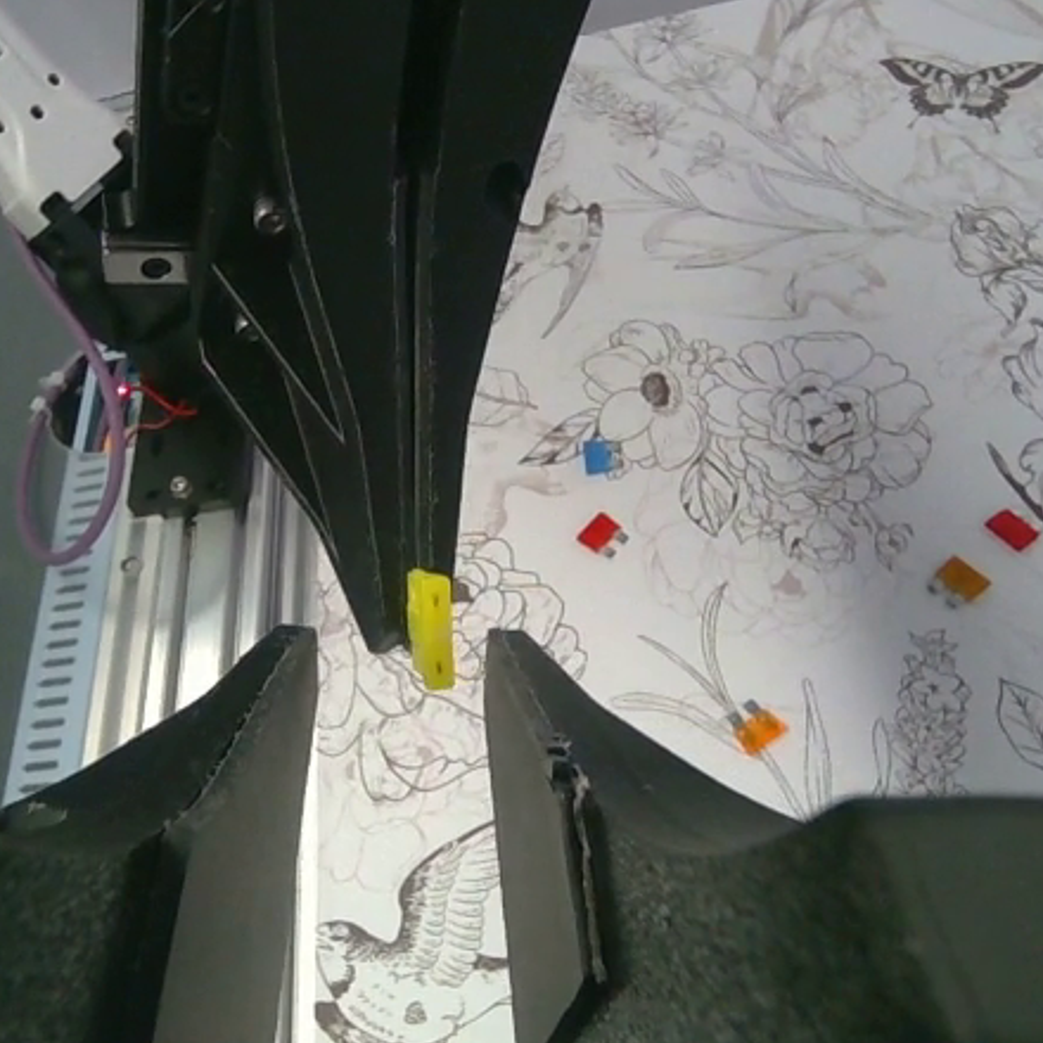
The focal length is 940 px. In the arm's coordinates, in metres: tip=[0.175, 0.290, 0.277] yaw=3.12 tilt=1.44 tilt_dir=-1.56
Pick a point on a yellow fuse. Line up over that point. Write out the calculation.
Yellow fuse: at (430, 589)
Going straight down, the gripper lands at: (538, 929)
Error right in the image ≈ 0.007 m (as if seen from straight overhead; perspective puts the point's pixel left of the landing spot)
Error up in the image ≈ 0.014 m
Image right, in the arm's axes = (cos(yaw), sin(yaw)) = (cos(3.12), sin(3.12)) = (-1.000, 0.022)
Image up, in the arm's axes = (-sin(yaw), cos(yaw)) = (-0.022, -1.000)
Move = error right * image right + error up * image up = 0.007 * (-1.000, 0.022) + 0.014 * (-0.022, -1.000) = (-0.007, -0.014) m
Goal = tip + move = (0.175, 0.290) + (-0.007, -0.014) = (0.168, 0.276) m
Distance to move = sqrt((-0.007)^2 + (-0.014)^2) = 0.016 m
Lined up to begin with (within 0.02 m)? 0.016 < 0.02, so yes
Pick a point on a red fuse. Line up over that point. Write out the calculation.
Red fuse: at (603, 534)
Going straight down, the gripper lands at: (538, 929)
Error right in the image ≈ 0.044 m
Error up in the image ≈ 0.180 m
Image right, in the arm's axes = (cos(yaw), sin(yaw)) = (cos(3.12), sin(3.12)) = (-1.000, 0.022)
Image up, in the arm's axes = (-sin(yaw), cos(yaw)) = (-0.022, -1.000)
Move = error right * image right + error up * image up = 0.044 * (-1.000, 0.022) + 0.180 * (-0.022, -1.000) = (-0.048, -0.179) m
Goal = tip + move = (0.175, 0.290) + (-0.048, -0.179) = (0.127, 0.111) m
Distance to move = sqrt((-0.048)^2 + (-0.179)^2) = 0.185 m
Lined up to begin with (within 0.02 m)? 0.185 >= 0.02, so no
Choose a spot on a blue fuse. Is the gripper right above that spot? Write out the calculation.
Blue fuse: at (603, 458)
Going straight down, the gripper lands at: (538, 929)
Error right in the image ≈ 0.049 m
Error up in the image ≈ 0.225 m
Image right, in the arm's axes = (cos(yaw), sin(yaw)) = (cos(3.12), sin(3.12)) = (-1.000, 0.022)
Image up, in the arm's axes = (-sin(yaw), cos(yaw)) = (-0.022, -1.000)
Move = error right * image right + error up * image up = 0.049 * (-1.000, 0.022) + 0.225 * (-0.022, -1.000) = (-0.054, -0.224) m
Goal = tip + move = (0.175, 0.290) + (-0.054, -0.224) = (0.121, 0.066) m
Distance to move = sqrt((-0.054)^2 + (-0.224)^2) = 0.230 m
Lined up (within 0.02 m)? 0.230 >= 0.02, so no
